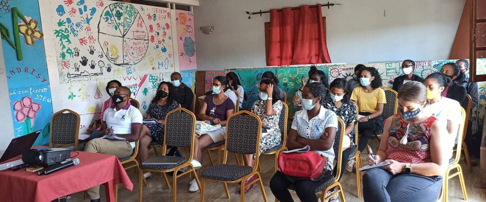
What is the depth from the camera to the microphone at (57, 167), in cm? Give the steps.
Edge pixels: (37, 173), (79, 159)
Actual size across the line of sight ≈ 30.7 cm
Size in pixels = sqrt((79 - 37)^2 + (173 - 159)^2) = 44 px
Focal length ≈ 360 px
Depth = focal length * actual size / size in pixels = 360 * 30.7 / 44 = 251.2 cm
